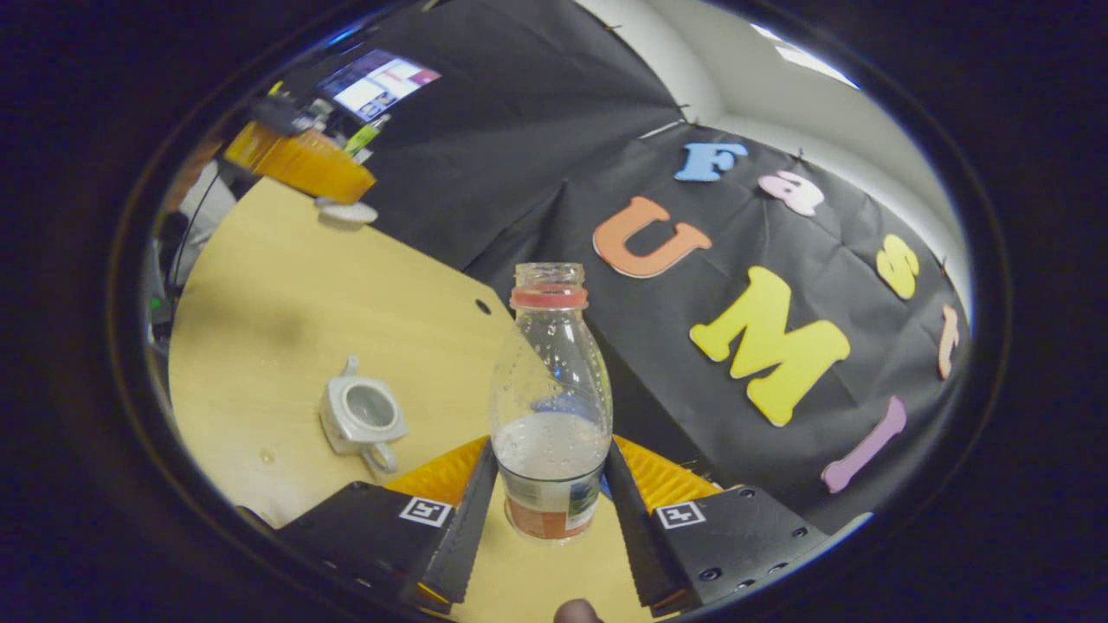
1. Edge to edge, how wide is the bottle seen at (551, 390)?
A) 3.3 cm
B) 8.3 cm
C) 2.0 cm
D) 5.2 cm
D
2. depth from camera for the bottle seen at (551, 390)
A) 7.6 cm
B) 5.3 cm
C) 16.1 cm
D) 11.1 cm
D
